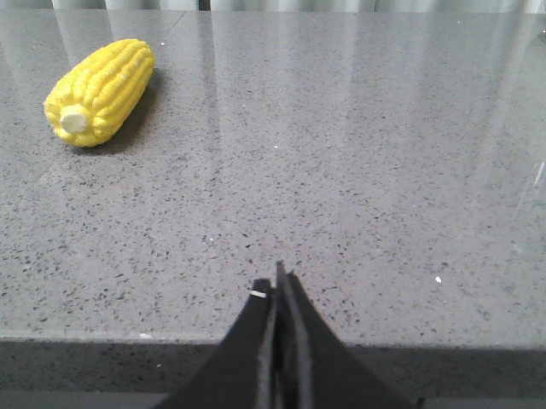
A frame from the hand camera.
camera-to-spot at pixel (524, 175) distance: 0.272 metres.
depth of the spot at pixel (254, 395): 0.064 metres.
nearest to cam (the spot at pixel (194, 146)|the spot at pixel (118, 313)): The spot at pixel (118, 313).
range to the spot at pixel (169, 143): 0.305 metres.
